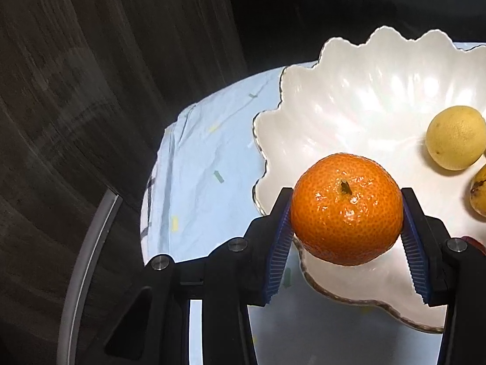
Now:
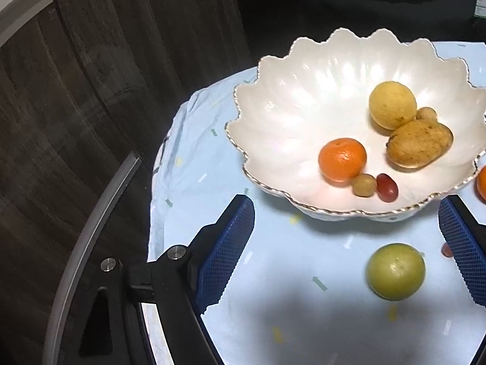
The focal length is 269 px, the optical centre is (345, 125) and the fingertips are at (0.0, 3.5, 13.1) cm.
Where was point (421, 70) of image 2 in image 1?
[483, 85]
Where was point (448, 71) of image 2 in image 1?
out of view
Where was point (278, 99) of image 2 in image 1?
[312, 129]
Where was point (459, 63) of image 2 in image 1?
out of view
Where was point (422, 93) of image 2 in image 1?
[485, 113]
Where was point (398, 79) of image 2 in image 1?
[460, 97]
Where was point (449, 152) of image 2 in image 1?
out of view
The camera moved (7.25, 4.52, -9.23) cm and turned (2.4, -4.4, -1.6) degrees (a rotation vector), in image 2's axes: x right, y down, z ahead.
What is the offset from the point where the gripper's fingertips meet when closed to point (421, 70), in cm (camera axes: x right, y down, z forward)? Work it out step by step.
Match in image 1: (483, 85)
Lens distortion: too large to triangulate
Estimated depth ~ 35.1 cm
Right of the camera ~ 10.2 cm
Down from the camera ~ -7.5 cm
Offset = (right, down, depth) - fingertips = (10.2, -7.5, 35.1) - (0.0, 3.5, 13.1) = (10.2, -11.0, 22.0) cm
Would the fingertips close on that exact spot? no
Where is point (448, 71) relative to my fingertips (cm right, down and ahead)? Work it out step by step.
Match in image 1: out of view, so can't triangulate
Estimated depth ~ 32.3 cm
Right of the camera ~ 13.2 cm
Down from the camera ~ -6.9 cm
Offset = (right, down, depth) - fingertips = (13.2, -6.9, 32.3) - (0.0, 3.5, 13.1) = (13.2, -10.4, 19.2) cm
Would the fingertips close on that exact spot? no
